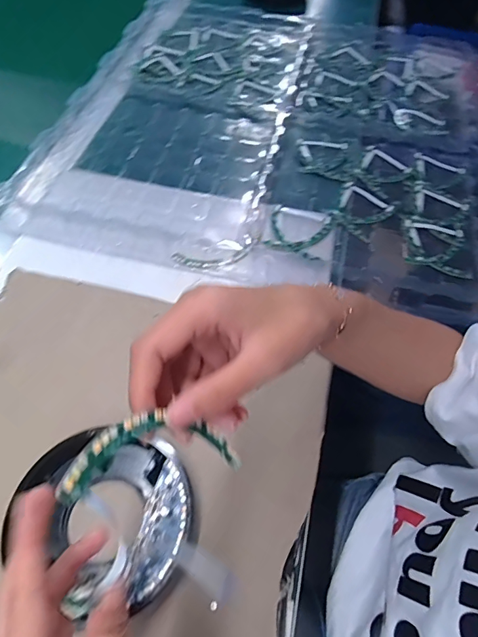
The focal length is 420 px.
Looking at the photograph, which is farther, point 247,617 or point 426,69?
point 426,69

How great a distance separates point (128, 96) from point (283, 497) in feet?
1.851

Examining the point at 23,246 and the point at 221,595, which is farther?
the point at 23,246

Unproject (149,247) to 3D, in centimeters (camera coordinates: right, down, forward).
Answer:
(-9.7, -7.7, 45.8)

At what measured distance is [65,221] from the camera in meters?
0.460

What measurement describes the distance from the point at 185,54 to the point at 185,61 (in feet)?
0.055

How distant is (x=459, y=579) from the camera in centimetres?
25.0

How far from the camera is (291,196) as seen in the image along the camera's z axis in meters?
0.509

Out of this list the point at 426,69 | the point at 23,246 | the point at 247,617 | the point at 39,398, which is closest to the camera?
the point at 247,617

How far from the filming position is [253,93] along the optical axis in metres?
0.633

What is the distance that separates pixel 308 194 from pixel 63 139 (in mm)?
323

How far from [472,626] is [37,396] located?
36.8cm

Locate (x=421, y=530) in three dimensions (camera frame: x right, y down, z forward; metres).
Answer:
(0.139, 0.161, 0.317)

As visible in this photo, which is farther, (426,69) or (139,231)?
(426,69)

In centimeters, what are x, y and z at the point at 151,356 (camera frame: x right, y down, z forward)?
(-4.0, 1.7, 19.5)

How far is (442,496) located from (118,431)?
29.6 centimetres

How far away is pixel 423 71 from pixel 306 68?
0.601ft

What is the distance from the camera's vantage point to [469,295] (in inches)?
16.32

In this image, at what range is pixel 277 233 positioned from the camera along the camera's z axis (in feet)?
1.550

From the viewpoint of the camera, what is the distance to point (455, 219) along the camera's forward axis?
493 millimetres

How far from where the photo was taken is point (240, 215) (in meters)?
0.480

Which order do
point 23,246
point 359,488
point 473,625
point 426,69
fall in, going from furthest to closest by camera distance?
point 426,69 → point 359,488 → point 23,246 → point 473,625

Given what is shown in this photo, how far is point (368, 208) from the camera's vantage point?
503 millimetres
